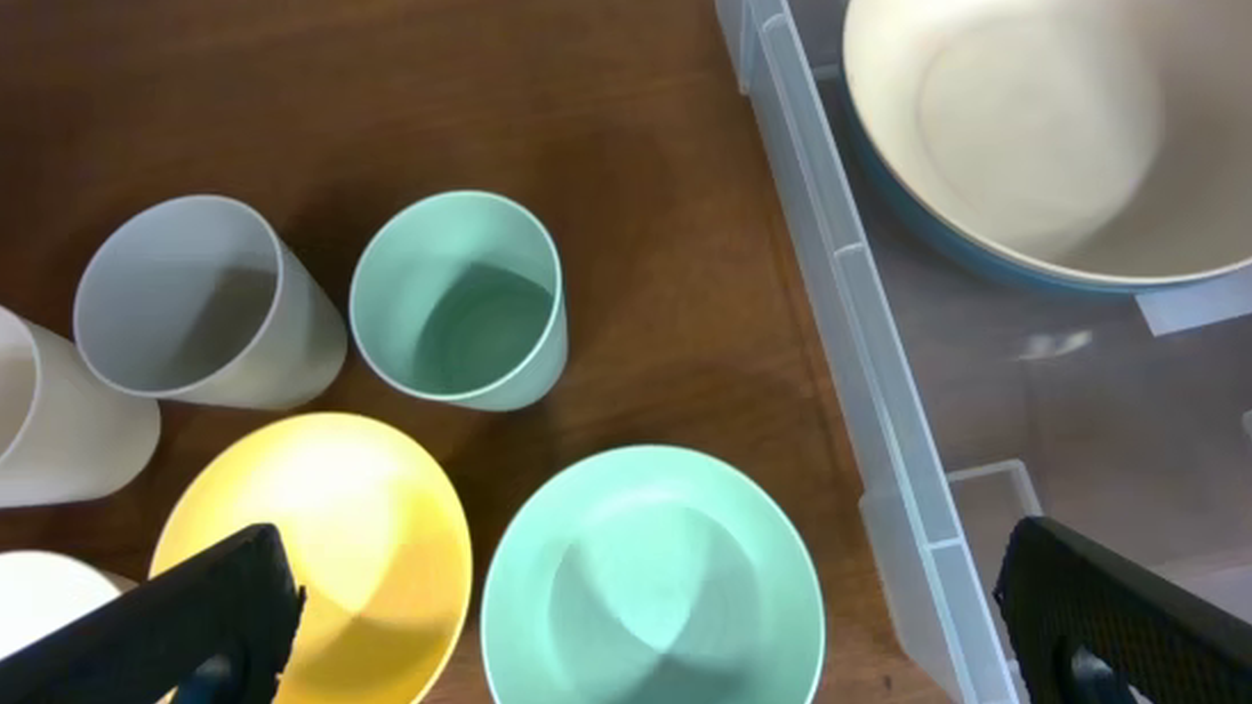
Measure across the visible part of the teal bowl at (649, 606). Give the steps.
Actual size: about 11.8 cm
Edges: (490, 577), (814, 577)
Size in the image = 814 - 490 = 324 px
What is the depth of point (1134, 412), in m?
0.320
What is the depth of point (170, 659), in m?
0.071
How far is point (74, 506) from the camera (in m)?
0.325
